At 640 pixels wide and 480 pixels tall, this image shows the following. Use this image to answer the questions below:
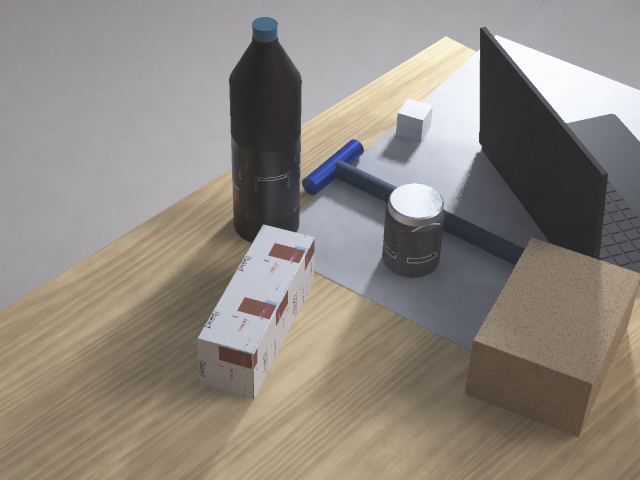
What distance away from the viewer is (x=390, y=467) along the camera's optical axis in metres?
1.37

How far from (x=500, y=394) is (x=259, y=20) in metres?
0.52

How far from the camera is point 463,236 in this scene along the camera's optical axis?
64.30 inches

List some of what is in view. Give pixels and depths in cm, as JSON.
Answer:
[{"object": "laptop", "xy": [561, 163], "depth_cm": 152.9}, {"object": "box", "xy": [256, 311], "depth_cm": 143.6}]

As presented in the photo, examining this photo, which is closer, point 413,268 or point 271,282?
point 271,282

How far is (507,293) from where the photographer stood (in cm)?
144.6

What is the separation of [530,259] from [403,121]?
38.3 cm

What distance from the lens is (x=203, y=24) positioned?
337.2cm

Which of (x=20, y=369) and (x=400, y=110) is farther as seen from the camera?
(x=400, y=110)

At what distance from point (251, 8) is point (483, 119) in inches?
71.07

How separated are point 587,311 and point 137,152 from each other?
5.656ft

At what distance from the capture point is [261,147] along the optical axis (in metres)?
1.52

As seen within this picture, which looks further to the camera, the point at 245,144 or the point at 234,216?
the point at 234,216

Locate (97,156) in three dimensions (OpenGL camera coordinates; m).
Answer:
(-0.525, 0.197, -2.943)

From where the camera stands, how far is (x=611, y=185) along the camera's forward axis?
171.9cm

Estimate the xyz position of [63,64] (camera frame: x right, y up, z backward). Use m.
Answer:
(-0.662, 0.453, -3.218)

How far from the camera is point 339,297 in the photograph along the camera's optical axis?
1566 mm

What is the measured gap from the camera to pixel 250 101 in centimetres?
148.0
